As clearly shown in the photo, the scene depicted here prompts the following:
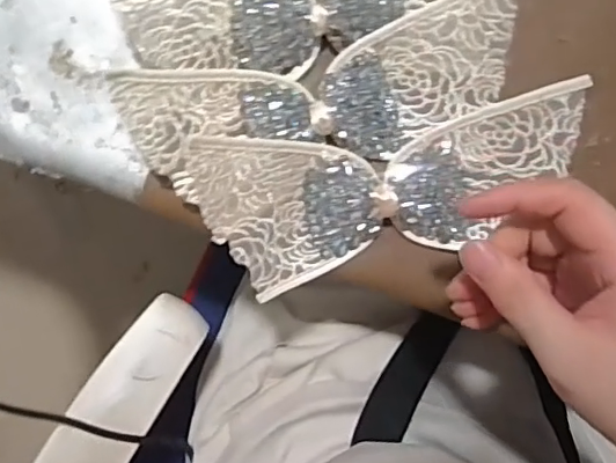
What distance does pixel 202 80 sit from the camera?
0.344 m

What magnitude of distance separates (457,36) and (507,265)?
5.56 inches

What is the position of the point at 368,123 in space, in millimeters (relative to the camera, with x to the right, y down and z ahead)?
(34, -60, 360)

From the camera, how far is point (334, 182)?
35.9 centimetres

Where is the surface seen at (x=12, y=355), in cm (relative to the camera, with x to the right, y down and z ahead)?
(-51.3, 21.6, 112.0)

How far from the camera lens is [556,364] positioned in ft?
0.856

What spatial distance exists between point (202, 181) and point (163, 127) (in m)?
0.037

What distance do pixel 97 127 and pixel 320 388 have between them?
227 millimetres

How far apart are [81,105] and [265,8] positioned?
0.119 meters

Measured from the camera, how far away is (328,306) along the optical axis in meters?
0.520

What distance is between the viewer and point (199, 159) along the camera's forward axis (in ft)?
1.077

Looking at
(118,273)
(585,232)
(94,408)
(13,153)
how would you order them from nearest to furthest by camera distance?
1. (585,232)
2. (13,153)
3. (94,408)
4. (118,273)

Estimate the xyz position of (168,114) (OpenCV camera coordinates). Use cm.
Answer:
(-7.4, -6.2, 34.2)

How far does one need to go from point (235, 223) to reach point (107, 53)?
0.395ft

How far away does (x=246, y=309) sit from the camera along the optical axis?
537 millimetres

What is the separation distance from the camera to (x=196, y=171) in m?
0.330

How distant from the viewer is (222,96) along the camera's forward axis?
0.352 metres

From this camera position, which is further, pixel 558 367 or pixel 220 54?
pixel 220 54

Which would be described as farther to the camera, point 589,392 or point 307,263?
point 307,263

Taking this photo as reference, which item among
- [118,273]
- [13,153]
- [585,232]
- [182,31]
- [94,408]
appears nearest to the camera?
[585,232]

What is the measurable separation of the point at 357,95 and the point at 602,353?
0.182 m

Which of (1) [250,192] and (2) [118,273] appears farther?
(2) [118,273]

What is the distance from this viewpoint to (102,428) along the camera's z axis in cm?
43.3
